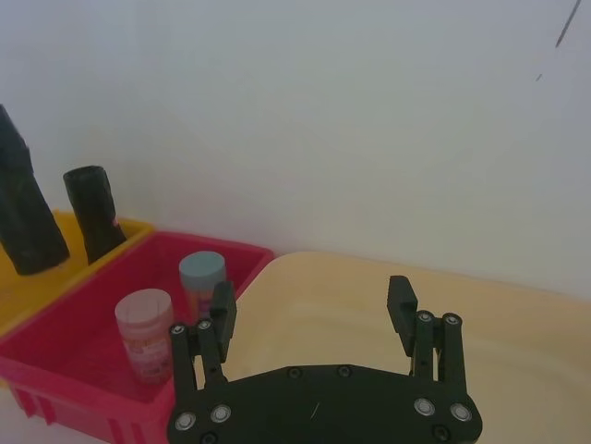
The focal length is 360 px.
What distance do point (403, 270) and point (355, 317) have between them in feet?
0.273

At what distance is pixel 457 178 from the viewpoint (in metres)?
0.354

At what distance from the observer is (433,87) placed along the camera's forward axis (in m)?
0.326

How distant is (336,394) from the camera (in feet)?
0.350

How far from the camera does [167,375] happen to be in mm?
352

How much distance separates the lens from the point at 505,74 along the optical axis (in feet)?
0.992

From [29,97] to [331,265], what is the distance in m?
0.468

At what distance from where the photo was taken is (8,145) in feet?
0.993

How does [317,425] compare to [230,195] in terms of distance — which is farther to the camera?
[230,195]

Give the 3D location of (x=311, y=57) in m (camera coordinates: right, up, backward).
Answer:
(0.014, 0.160, -0.353)

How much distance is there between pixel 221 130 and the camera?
1.394ft

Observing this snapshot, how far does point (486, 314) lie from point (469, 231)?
0.093m

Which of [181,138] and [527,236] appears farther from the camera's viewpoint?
[181,138]

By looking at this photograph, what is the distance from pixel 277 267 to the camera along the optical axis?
41.7 centimetres

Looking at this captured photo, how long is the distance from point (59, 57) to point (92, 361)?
14.50 inches

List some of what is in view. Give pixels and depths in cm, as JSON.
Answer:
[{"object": "yellow bin", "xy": [15, 290], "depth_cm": 47.4}, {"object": "bag", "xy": [28, 208], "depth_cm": 34.0}]

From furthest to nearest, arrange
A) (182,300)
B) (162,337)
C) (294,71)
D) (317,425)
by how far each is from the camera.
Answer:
1. (182,300)
2. (294,71)
3. (162,337)
4. (317,425)

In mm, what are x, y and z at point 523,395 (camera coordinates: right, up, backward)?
(215, -166, -343)
